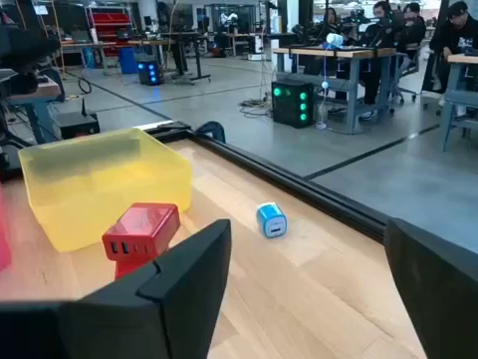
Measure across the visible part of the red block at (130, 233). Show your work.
Real span ≈ 5.5 cm
Edges: (105, 233), (173, 233)
Apparent span = 173 - 105 = 68 px
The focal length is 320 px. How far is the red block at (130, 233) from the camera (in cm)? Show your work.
Depth = focal length × real span / apparent span = 320 × 5.5 / 68 = 25.9 cm
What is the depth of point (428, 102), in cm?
442.1
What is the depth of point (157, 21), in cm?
477.2
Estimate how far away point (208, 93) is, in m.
4.972
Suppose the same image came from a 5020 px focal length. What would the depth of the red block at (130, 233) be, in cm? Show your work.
Depth = focal length × real span / apparent span = 5020 × 5.5 / 68 = 406.0 cm
